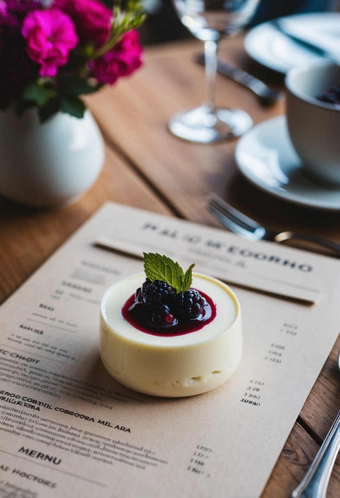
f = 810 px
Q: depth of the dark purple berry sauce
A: 0.466 m
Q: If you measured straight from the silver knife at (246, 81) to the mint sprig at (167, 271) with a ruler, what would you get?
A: 0.425 m
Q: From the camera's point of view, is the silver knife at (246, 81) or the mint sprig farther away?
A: the silver knife
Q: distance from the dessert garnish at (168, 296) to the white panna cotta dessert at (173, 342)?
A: 0.028 m
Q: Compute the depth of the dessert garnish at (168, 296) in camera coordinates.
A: 0.468 m
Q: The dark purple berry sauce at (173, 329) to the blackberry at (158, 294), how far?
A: 0.023 m
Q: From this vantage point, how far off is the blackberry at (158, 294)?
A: 0.464 m
